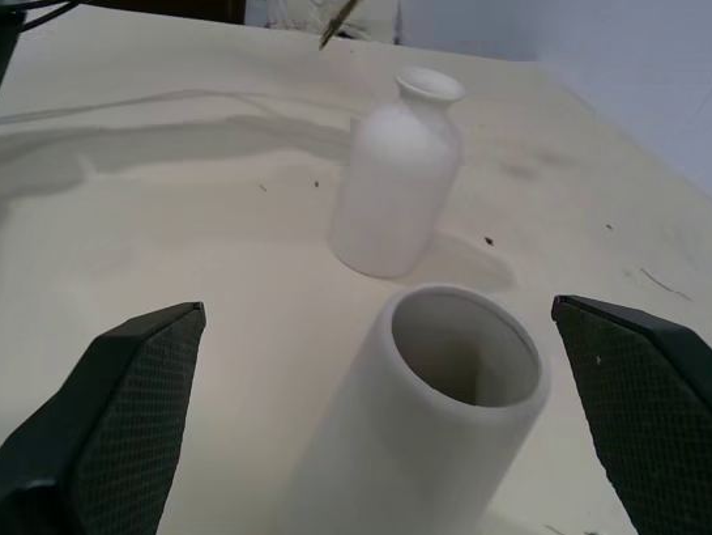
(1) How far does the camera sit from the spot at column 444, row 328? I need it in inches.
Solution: 6.6 inches
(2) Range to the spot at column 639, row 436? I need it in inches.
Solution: 3.0 inches
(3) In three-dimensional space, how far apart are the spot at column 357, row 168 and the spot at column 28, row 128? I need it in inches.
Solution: 10.8 inches
